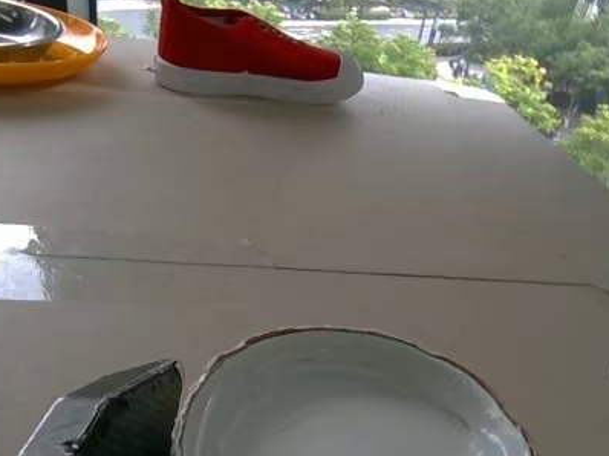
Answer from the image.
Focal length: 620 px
please estimate depth for the red shoe at pixel (273, 71)
[A] 53.0 cm
[B] 13.9 cm
[C] 27.1 cm
Answer: [A]
Length of the red shoe at pixel (273, 71)?
[A] 17.6 cm
[B] 27.7 cm
Answer: [A]
Measured side to side, is the red shoe at pixel (273, 71) larger than 11 cm?
[A] No
[B] Yes
Answer: [A]
